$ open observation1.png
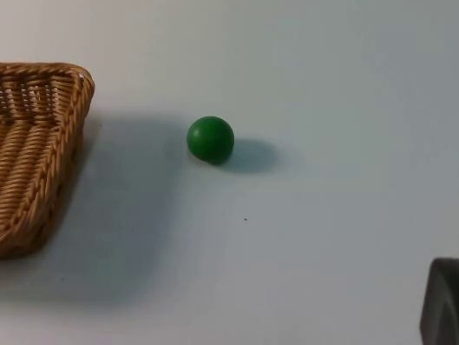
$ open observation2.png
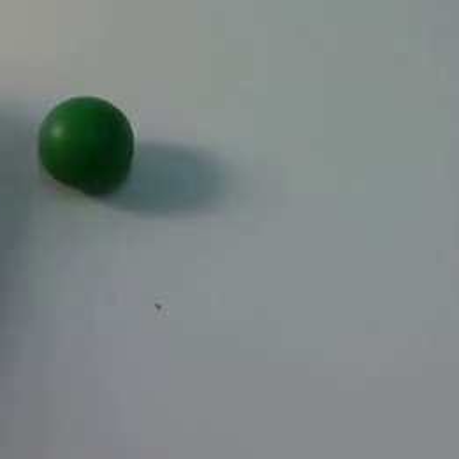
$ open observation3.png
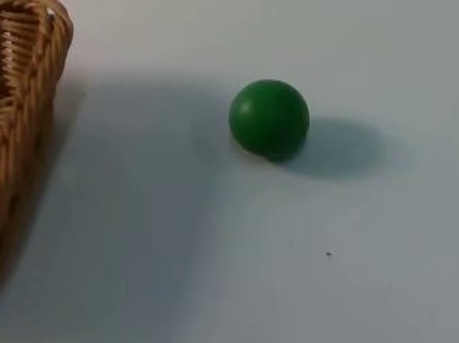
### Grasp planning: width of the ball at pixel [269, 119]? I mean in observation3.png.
4.3 cm.

